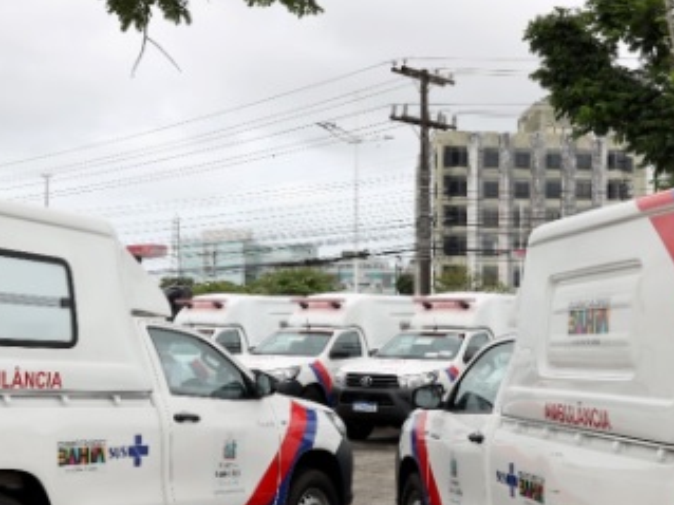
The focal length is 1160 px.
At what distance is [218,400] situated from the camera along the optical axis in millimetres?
8032

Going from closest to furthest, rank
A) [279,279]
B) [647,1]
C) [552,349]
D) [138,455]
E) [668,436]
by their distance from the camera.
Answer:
[668,436] < [552,349] < [138,455] < [647,1] < [279,279]

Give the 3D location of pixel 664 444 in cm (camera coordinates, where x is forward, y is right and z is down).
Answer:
(470, 133, 78)

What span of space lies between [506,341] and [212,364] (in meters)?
2.06

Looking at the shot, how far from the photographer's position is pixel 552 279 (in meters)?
6.13

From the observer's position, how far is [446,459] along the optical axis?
763 cm

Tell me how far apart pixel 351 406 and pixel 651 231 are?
1326 cm

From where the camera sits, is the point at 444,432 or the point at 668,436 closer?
the point at 668,436

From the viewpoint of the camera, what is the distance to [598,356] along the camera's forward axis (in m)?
5.46

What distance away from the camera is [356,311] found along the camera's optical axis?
21355 millimetres

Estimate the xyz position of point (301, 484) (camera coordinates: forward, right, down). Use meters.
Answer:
(8.51, -0.26, 1.71)

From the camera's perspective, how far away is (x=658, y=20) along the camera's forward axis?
55.5ft

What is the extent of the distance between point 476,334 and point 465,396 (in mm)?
12198

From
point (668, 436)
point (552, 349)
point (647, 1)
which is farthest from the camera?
point (647, 1)

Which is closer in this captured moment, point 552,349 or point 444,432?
point 552,349

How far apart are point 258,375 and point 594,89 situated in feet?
32.8

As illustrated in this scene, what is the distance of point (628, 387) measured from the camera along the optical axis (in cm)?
508

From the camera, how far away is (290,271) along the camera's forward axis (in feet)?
257

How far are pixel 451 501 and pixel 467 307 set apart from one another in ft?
42.3

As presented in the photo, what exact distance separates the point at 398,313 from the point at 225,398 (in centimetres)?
1433

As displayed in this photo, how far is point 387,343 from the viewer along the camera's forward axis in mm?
20467

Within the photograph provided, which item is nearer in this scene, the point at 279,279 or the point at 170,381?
the point at 170,381

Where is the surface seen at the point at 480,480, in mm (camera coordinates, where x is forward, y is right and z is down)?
(6933, 859, 1366)
